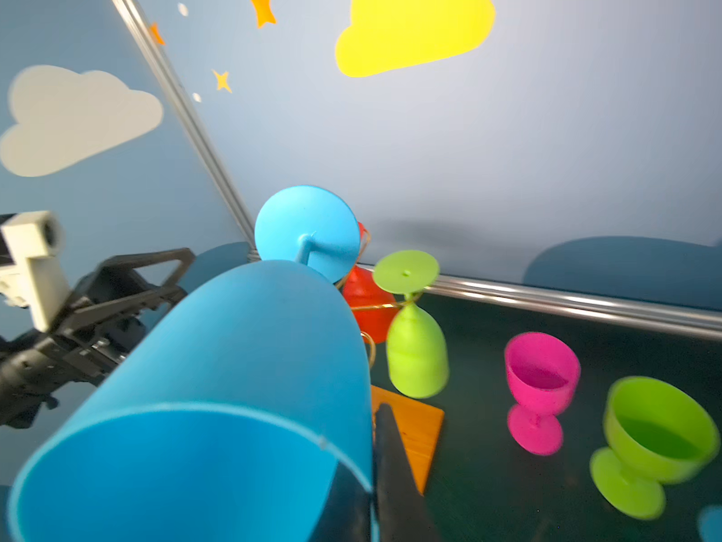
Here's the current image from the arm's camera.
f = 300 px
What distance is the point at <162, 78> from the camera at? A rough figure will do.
Relative to the camera, the point at <162, 78> sits at a depth of 72 centimetres.
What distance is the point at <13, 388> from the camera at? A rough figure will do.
Relative to the camera, the point at <13, 388> sits at a depth of 27 centimetres.
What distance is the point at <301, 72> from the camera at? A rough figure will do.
Relative to the camera, the point at <301, 72> sits at a depth of 58 centimetres.
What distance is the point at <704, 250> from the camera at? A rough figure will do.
Relative to the camera, the point at <704, 250> sits at a depth of 44 centimetres.
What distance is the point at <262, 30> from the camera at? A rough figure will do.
Relative to the camera, the point at <262, 30> sits at a depth of 56 centimetres.
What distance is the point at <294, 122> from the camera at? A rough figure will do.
Relative to the camera, the point at <294, 122> sits at a depth of 67 centimetres.
